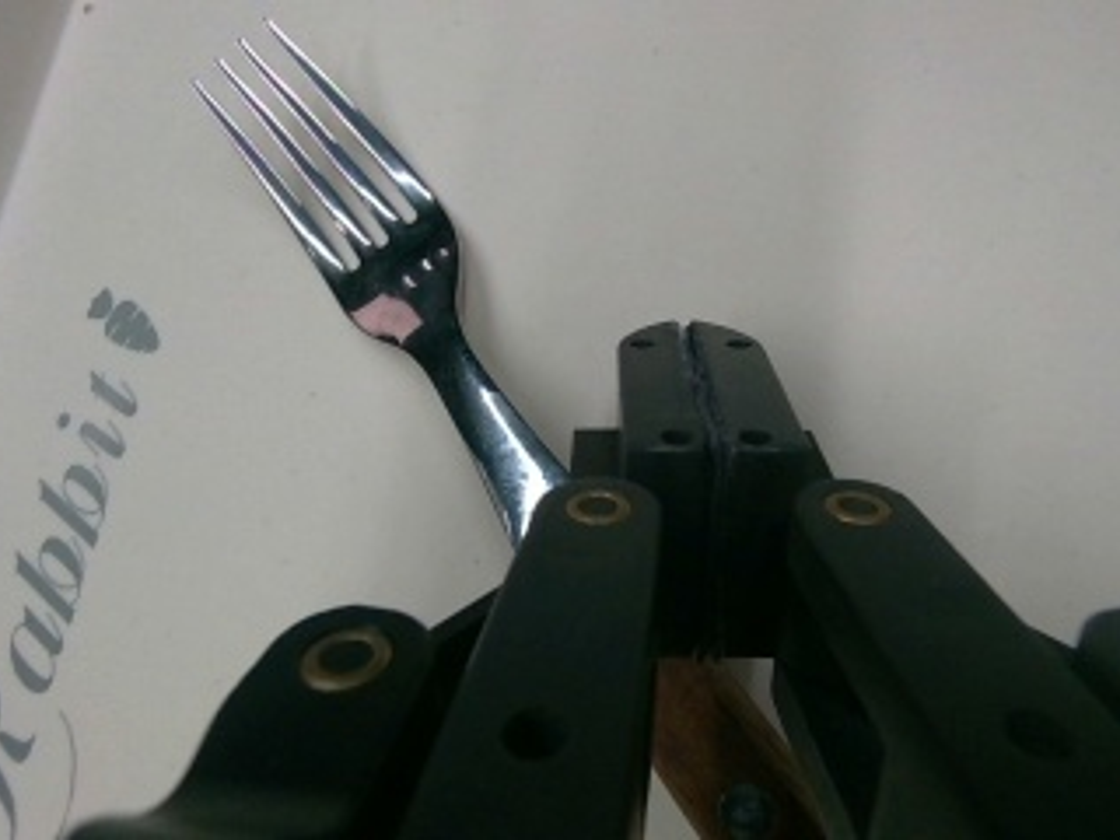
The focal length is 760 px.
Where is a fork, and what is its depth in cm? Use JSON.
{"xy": [393, 267], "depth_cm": 12.9}
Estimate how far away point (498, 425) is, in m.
0.11
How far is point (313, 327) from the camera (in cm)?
13.2
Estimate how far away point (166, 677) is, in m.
0.12
